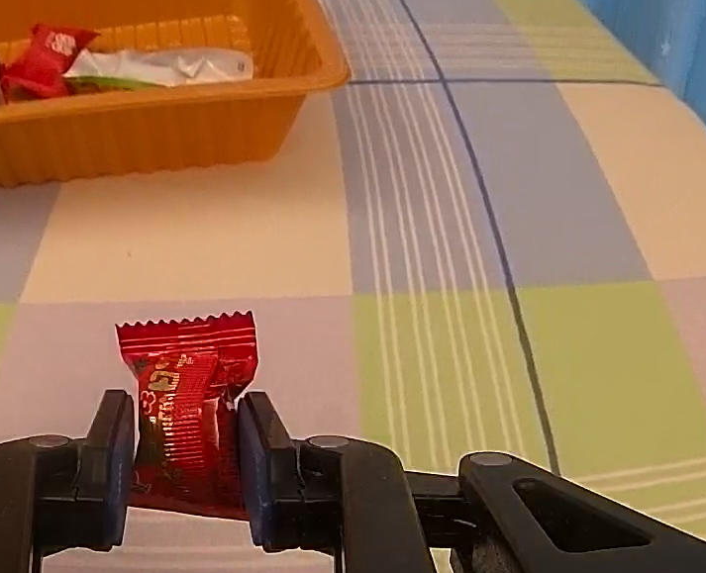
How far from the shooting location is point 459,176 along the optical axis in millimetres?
385

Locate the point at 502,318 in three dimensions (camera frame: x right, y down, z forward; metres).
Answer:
(0.065, 0.014, 0.318)

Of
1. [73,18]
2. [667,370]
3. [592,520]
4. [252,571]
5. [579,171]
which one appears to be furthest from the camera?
[73,18]

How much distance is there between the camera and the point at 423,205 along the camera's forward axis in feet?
1.20

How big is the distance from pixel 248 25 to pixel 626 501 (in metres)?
0.37

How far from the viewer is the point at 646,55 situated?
34.02 inches

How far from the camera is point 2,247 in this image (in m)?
0.32

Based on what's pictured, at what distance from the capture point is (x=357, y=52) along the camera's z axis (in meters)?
0.47

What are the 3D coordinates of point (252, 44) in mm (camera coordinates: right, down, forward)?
(-62, -156, 456)

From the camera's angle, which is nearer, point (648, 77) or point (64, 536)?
point (64, 536)

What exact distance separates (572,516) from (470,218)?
28.6 cm

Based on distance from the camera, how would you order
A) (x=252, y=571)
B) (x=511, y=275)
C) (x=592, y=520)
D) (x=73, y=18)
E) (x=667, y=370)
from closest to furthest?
(x=592, y=520)
(x=252, y=571)
(x=667, y=370)
(x=511, y=275)
(x=73, y=18)

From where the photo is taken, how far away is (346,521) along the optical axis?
8.0 centimetres

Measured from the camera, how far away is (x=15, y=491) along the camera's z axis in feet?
0.25

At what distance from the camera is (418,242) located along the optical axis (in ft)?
1.14

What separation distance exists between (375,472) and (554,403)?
213 millimetres

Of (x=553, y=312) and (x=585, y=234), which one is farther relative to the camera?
(x=585, y=234)

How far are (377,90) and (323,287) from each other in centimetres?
16.7

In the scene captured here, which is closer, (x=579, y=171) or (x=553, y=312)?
(x=553, y=312)

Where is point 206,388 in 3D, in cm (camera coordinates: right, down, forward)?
(-2.8, 2.0, 13.9)

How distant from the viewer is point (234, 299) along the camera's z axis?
0.31 meters

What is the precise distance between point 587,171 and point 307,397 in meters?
0.21

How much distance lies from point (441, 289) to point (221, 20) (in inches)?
10.59
